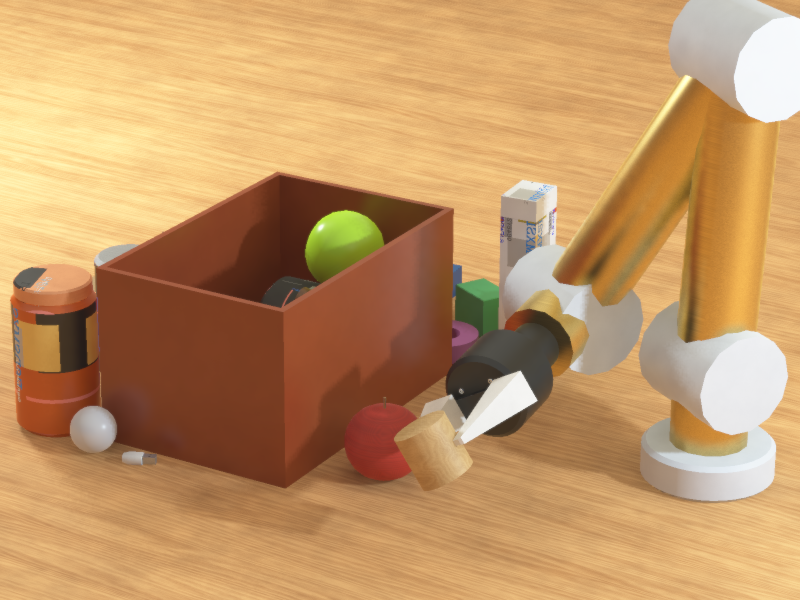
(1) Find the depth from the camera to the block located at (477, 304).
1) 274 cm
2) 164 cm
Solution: 1) 274 cm
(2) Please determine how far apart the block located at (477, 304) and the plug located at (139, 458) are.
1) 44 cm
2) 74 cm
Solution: 1) 44 cm
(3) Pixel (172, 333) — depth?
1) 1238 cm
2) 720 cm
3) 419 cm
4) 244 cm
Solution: 4) 244 cm
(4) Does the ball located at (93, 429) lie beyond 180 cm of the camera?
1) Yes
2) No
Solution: 1) Yes
